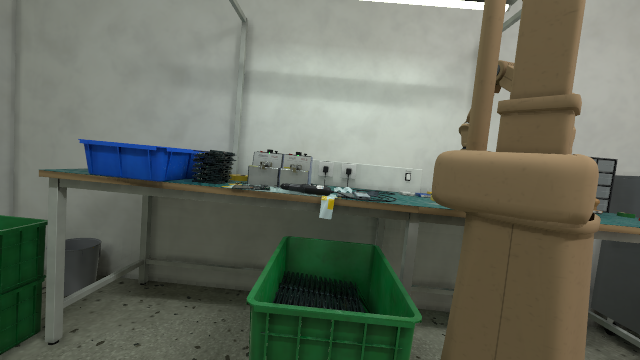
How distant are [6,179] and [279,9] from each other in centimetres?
204.5

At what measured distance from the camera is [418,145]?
165.4 centimetres

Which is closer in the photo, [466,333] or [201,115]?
[466,333]

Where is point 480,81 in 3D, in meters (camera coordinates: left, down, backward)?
(-0.444, -0.272, -0.736)

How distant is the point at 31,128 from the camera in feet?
5.631

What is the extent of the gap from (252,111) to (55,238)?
1.107 metres

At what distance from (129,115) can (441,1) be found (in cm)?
185.5

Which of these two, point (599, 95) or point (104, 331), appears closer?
point (104, 331)

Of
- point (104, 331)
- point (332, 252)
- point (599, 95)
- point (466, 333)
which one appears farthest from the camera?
point (599, 95)

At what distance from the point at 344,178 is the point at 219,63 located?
3.468ft

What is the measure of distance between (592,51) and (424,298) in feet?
5.937

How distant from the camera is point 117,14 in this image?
165.5cm

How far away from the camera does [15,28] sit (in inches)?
65.99

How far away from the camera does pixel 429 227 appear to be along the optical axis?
1685 mm

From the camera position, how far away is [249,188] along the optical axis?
1.034 m

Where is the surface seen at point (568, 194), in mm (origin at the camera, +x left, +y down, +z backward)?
(-448, 26, -480)

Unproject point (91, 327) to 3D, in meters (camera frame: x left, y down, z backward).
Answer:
(1.087, 0.702, -1.266)

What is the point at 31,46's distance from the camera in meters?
1.683

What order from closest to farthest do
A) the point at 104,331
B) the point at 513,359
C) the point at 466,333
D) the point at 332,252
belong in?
the point at 513,359 < the point at 466,333 < the point at 332,252 < the point at 104,331

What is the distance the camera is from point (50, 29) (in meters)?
1.673

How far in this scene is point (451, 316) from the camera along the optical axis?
638mm

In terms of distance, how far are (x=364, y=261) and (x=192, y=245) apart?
3.891 ft

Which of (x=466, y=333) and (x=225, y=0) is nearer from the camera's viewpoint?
(x=466, y=333)
